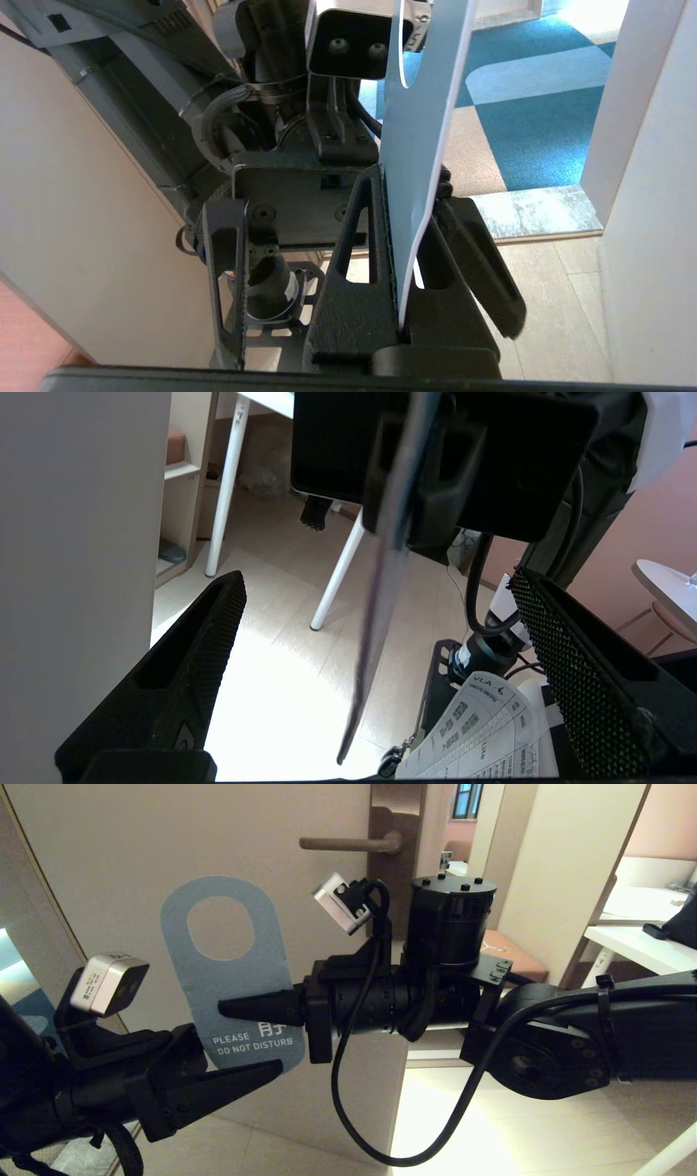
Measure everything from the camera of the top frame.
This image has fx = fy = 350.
how far the surface at <656, 150> from the surface at <549, 150>
No need to be exact. -> About 78 cm
Now find how far the surface at <643, 221> is from the surface at <665, 247>. No need to be exact. -> About 13 cm
whats closer to the camera the surface at <52, 349> or the surface at <549, 150> -> The surface at <52, 349>
Work out how far the surface at <471, 98> is from the surface at <126, 167>. No need to be exact. -> About 170 cm
At what distance from the camera does the surface at <126, 167> appear? No need to be exact. -> About 73 cm
From the camera's point of view, how much farther is the surface at <471, 98> than the surface at <643, 221>? No need to be exact. -> About 117 cm
Tell me how far into the scene the surface at <665, 247> sits, measured from the camera. No need to be exact. -> About 64 cm
How far off is the surface at <656, 150> from whoever took this picture? No need to be exact. -> About 72 cm
